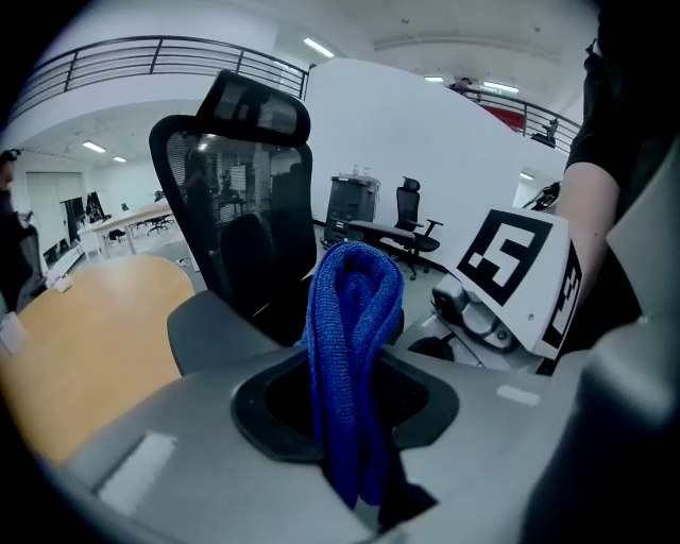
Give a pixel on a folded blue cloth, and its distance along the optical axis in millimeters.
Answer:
(353, 350), 75 millimeters

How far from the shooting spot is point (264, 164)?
39.4 cm

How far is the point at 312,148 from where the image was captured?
279.9cm

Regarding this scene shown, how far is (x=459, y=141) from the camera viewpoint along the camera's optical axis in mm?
1456

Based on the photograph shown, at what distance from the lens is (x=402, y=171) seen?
2.051m

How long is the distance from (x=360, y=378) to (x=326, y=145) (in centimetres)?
347.6

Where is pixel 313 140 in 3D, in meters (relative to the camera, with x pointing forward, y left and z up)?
(2.724, 0.575, 2.561)

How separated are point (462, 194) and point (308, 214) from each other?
214.6 cm

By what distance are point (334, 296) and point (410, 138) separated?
2.688 meters

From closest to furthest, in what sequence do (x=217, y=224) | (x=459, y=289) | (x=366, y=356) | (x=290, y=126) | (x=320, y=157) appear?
(x=366, y=356)
(x=459, y=289)
(x=217, y=224)
(x=290, y=126)
(x=320, y=157)

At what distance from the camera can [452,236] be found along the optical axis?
1.943 meters

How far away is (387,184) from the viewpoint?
7.369 feet

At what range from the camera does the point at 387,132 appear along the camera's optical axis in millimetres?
1941

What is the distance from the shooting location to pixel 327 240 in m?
2.251

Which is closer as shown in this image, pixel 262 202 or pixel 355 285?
pixel 355 285

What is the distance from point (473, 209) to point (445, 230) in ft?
1.505

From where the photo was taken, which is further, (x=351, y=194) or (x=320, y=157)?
(x=320, y=157)

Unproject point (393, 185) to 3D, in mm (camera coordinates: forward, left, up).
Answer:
(2194, -768, 1229)
